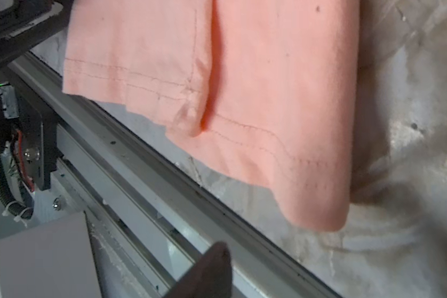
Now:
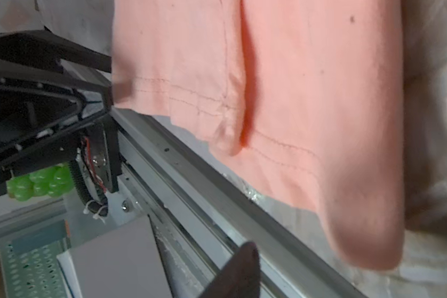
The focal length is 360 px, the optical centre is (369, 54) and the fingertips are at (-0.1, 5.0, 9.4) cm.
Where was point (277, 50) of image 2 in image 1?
[244, 39]
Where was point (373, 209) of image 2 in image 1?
[325, 180]
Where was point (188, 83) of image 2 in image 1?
[149, 70]
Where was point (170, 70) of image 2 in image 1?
[131, 58]
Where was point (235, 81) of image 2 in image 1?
[201, 66]
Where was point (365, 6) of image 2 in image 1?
out of view
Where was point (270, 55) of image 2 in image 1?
[237, 43]
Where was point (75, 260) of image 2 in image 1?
out of view
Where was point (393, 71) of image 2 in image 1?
[349, 55]
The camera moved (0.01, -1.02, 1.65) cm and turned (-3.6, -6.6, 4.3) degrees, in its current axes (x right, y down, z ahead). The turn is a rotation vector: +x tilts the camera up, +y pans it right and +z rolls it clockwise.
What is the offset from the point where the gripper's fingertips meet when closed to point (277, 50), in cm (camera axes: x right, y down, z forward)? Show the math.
Match in image 1: (244, 39)
Lens distortion: small
Without the rotation = (244, 39) rotated by (3.6, 6.6, -4.3) degrees = (287, 25)
Disparity in y = 25 - 50 = -25 px
Pixels from centre = 25 - 54 = -29 px
Depth = (focal length * move down - pixels from centre * move ahead) / disparity = (360 * (-1.02) - (-29) * 1.65) / (-25) = (-367.2 - (-47.85)) / (-25) = -319.35 / (-25) = 12.8 cm
Right of the camera = (x - centre x) * depth / focal length = (277 - 369) * 12.8 / 360 = -3.3 cm
Down from the camera = (y - centre y) * depth / focal length = (50 - 54) * 12.8 / 360 = -0.1 cm
Offset = (right, down, depth) - fingertips = (-3.3, -0.1, 12.8) - (-0.1, 5.0, 9.4) = (-3.2, -5.1, 3.4) cm
Would closing now pinch that exact spot? no
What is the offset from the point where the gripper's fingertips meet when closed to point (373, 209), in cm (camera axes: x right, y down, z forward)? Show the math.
Match in image 1: (325, 180)
Lens distortion: small
Without the rotation = (325, 180) rotated by (3.6, 6.6, -4.3) degrees = (376, 156)
Disparity in y = 156 - 209 = -53 px
Pixels from centre = 156 - 54 = 102 px
Depth = (focal length * move down - pixels from centre * move ahead) / disparity = (360 * (-1.02) - 102 * 1.65) / (-53) = (-367.2 - 168.3) / (-53) = -535.5 / (-53) = 10.1 cm
Right of the camera: about 0.1 cm
Down from the camera: about 4.1 cm
Offset = (right, down, depth) - fingertips = (0.1, 4.1, 10.1) - (-0.1, 5.0, 9.4) = (0.2, -0.9, 0.7) cm
Would closing now pinch that exact spot? maybe
